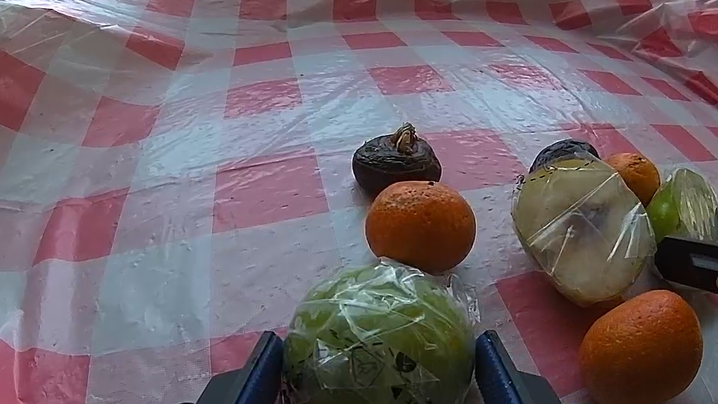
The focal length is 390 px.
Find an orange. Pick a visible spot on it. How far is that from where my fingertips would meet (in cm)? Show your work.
Where the fingertips would meet: pixel (378, 344), depth ≈ 13.1 cm
Orange: pixel (421, 224), depth ≈ 13.2 cm
Forward = object depth − fingertip depth = 13.2 − 13.1 = 0.1 cm
Right of the fingertips ≈ 1.4 cm
Down from the fingertips ≈ -4.1 cm
Straight-line distance = √(forward² + right² + down²) = √(0.1² + 1.4² + (-4.1)²) = 4.3 cm
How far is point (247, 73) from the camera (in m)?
0.297
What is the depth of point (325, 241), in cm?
16.6
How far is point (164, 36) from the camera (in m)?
0.297
